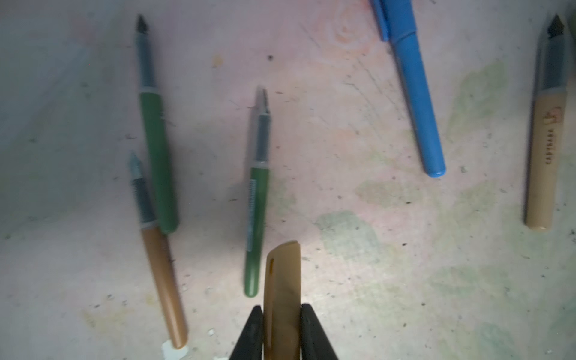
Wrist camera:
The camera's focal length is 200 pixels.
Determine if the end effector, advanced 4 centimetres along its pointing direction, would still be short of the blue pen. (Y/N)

Y

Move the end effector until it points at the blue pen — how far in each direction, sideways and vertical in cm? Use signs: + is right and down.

6.4, -12.2

